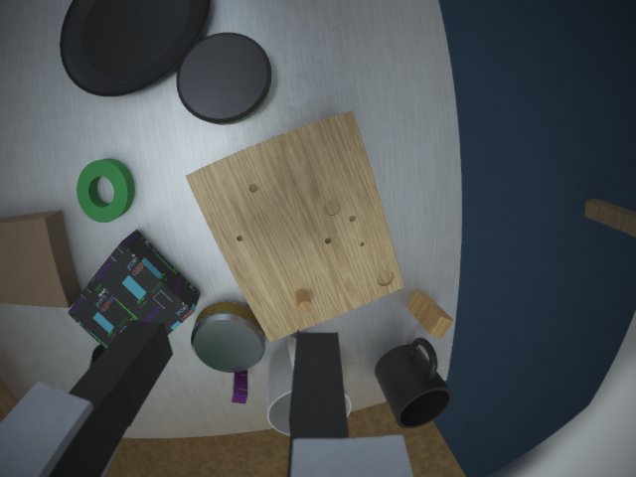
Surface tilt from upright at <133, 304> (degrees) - 90°
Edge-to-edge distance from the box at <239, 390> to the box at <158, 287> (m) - 0.097 m
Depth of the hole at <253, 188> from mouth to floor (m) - 0.004 m
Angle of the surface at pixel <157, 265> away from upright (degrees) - 0°
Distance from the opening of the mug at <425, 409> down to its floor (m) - 0.090 m
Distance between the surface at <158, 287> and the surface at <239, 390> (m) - 0.150 m
